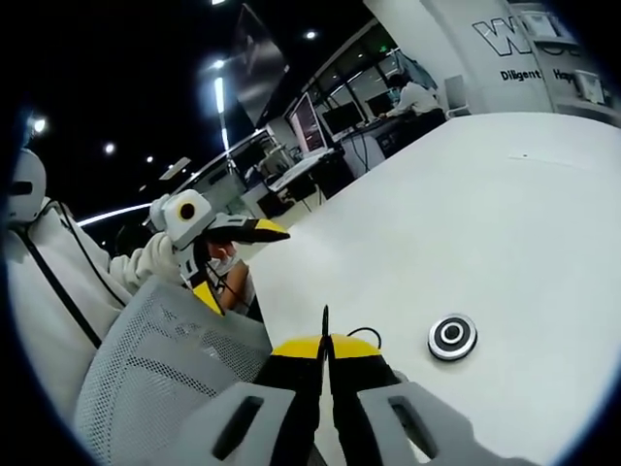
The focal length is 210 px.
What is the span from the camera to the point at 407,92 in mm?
1521

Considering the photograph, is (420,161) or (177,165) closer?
(420,161)

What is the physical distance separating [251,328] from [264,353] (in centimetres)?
4.7

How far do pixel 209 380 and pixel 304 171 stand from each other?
0.664 m

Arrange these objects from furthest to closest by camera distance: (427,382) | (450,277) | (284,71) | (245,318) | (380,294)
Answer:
(284,71) → (245,318) → (380,294) → (450,277) → (427,382)

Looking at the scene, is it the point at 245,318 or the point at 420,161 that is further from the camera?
the point at 420,161

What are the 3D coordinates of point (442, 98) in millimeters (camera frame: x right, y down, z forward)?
(1363, -1545, 1561)

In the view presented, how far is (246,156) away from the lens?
10.871 feet

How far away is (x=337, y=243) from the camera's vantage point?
1.252 feet

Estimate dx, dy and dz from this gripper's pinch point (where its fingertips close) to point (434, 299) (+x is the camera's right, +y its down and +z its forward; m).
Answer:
(0.114, 0.001, 0.055)

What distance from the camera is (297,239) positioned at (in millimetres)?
500

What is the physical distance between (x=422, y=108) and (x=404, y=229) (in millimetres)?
1994

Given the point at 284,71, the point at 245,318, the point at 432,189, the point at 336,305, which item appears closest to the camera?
the point at 336,305

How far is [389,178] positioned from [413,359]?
1.549 ft

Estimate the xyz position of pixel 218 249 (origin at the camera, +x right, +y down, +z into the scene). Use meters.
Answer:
(-0.157, 0.016, 0.295)

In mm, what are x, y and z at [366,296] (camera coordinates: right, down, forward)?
(57, 70, 239)

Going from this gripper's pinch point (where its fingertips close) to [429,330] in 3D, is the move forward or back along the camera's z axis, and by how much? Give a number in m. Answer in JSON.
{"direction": "forward", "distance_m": 0.032}

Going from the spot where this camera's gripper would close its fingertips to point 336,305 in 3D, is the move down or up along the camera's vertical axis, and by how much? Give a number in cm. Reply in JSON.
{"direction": "down", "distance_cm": 2.4}

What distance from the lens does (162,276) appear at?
0.918 feet

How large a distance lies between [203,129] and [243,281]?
417.9 cm

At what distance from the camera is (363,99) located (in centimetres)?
322.1

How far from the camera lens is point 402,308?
0.196 m

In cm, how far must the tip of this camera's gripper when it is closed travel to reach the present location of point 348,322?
10.4

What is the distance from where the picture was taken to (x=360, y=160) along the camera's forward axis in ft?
6.939

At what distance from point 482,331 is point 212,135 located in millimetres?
5114

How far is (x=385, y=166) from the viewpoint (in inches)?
24.17

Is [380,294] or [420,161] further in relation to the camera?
[420,161]
